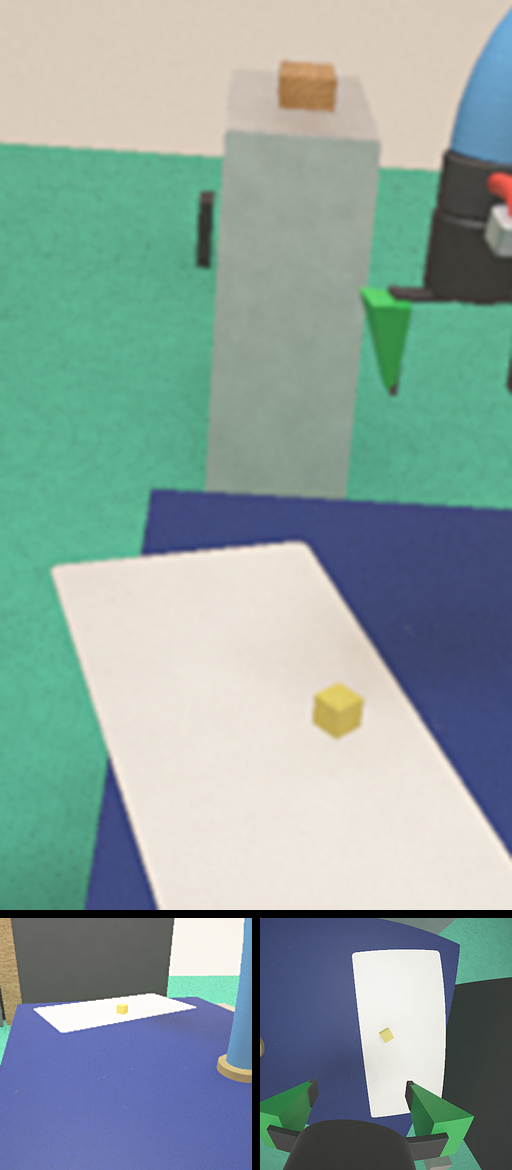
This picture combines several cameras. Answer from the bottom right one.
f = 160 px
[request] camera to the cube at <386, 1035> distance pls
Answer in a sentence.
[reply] It's about 0.431 m away.
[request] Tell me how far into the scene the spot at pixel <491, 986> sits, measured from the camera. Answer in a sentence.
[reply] Its depth is about 0.639 m.
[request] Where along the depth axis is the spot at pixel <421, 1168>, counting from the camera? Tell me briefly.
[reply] About 1.601 m from the camera.
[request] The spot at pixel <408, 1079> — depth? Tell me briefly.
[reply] Estimated at 0.508 m.
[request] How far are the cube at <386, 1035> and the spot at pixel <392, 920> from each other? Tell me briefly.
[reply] Close to 0.579 m.
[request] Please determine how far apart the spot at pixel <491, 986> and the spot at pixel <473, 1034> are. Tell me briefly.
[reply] About 0.277 m.
